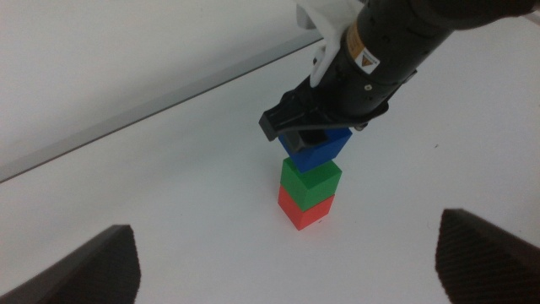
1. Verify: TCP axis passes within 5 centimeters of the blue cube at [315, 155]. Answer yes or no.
No
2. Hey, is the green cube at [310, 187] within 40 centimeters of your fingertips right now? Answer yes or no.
Yes
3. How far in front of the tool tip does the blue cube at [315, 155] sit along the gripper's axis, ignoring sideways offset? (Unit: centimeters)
26.4 centimeters
